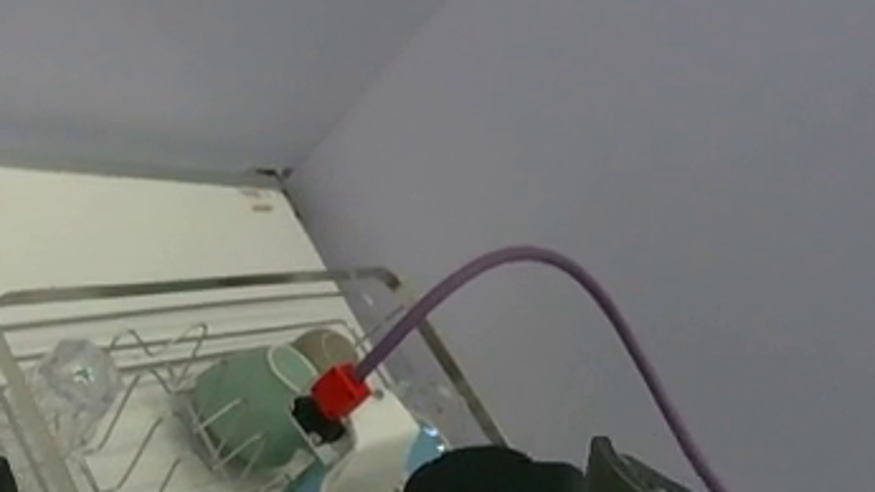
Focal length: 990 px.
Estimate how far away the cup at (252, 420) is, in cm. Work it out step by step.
Actual size ≈ 8.7 cm
Endpoints: (252, 351), (252, 467)
Size in pixels = 467 - 351 = 116 px
Distance from the camera = focal length × actual size / size in pixels = 990 × 8.7 / 116 = 74.2 cm
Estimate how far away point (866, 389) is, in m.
0.77
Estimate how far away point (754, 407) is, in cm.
81.7
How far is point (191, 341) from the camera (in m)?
0.80
